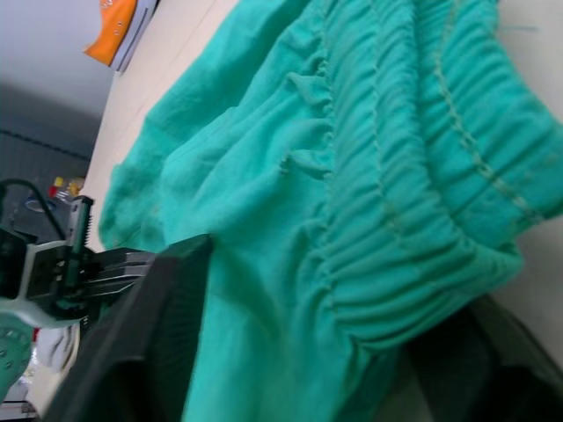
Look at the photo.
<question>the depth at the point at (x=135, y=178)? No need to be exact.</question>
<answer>22 cm</answer>
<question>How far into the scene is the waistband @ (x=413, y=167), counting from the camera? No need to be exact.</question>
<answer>6 cm</answer>
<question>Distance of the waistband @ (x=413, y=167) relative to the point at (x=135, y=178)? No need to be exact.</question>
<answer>20 cm</answer>
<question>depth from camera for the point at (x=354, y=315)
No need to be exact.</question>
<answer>7 cm</answer>
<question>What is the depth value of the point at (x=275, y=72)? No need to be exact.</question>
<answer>12 cm</answer>
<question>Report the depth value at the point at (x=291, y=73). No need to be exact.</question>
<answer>11 cm</answer>
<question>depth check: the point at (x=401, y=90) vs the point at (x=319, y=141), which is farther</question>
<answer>the point at (x=319, y=141)</answer>
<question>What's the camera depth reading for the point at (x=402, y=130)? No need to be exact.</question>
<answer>6 cm</answer>
